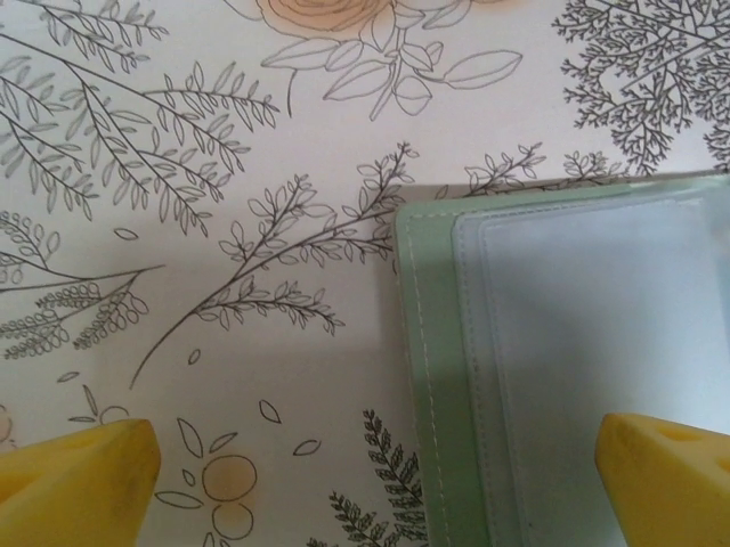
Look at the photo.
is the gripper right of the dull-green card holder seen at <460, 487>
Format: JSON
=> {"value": false}
